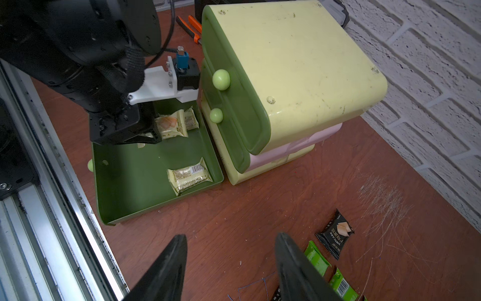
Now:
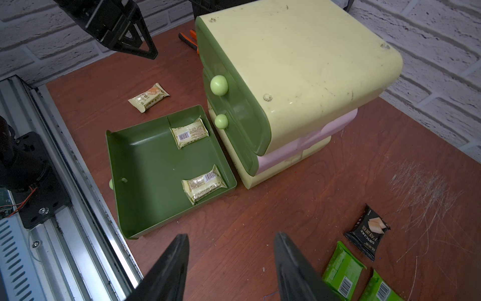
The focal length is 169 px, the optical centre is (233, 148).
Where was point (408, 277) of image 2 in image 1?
[364, 275]
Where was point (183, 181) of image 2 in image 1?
[168, 171]
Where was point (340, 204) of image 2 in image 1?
[315, 207]
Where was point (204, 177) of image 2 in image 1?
[191, 168]
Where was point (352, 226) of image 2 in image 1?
[323, 228]
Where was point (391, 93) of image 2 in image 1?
[368, 113]
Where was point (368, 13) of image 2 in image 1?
[359, 36]
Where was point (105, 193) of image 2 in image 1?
[81, 174]
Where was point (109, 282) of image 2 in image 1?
[78, 268]
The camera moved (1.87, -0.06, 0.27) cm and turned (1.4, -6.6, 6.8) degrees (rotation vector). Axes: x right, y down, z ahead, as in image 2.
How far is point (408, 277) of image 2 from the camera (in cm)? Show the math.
Match in image 1: (364, 275)
Lens distortion: small, but non-square pixels can throw off triangulation
Depth by eye ~ 30.3 cm
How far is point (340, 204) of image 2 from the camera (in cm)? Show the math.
Match in image 1: (315, 207)
Lens distortion: small
Without the rotation = (315, 207) rotated by (-1.4, 6.6, -6.8) degrees = (349, 204)
Shift in x = 349 - 340 = 9 px, too small to triangulate
Depth by eye ~ 35.2 cm
